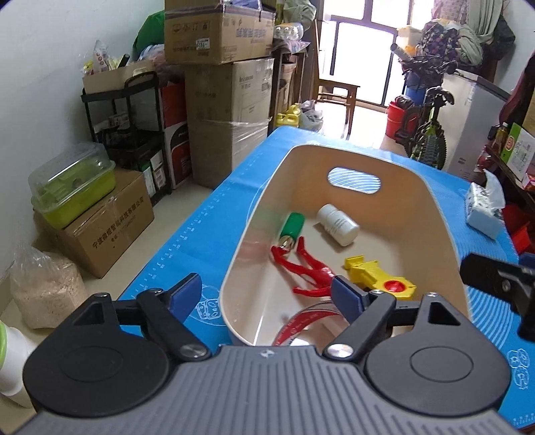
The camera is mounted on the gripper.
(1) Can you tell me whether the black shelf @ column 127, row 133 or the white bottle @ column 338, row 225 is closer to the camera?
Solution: the white bottle
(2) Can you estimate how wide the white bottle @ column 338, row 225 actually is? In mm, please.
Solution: 38 mm
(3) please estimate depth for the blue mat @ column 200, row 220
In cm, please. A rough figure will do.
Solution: 38 cm
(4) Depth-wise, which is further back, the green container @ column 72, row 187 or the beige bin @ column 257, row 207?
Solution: the green container
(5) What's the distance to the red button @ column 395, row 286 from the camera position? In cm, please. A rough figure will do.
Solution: 23 cm
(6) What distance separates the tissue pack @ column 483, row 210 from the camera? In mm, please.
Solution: 378 mm
